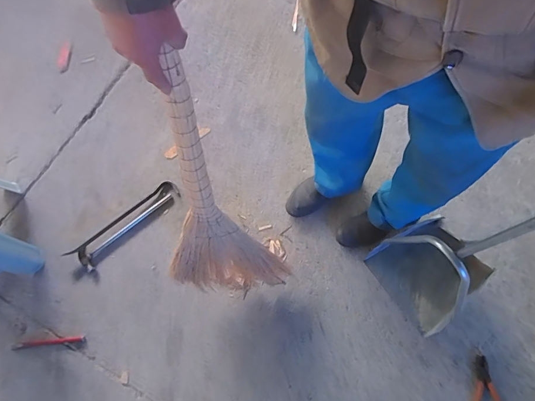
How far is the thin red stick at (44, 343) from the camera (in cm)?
112.2
